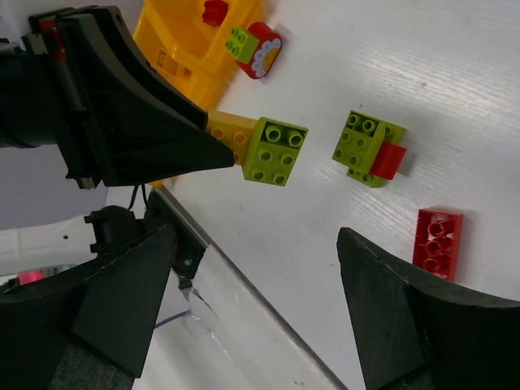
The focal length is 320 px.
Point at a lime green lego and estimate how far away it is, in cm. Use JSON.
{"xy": [242, 45], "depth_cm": 37.7}
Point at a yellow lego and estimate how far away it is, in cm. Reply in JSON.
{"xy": [231, 129], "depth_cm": 22.4}
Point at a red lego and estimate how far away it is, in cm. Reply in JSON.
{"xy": [437, 236], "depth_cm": 27.1}
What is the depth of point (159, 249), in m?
0.128
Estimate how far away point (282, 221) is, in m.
0.418
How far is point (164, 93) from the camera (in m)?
0.222
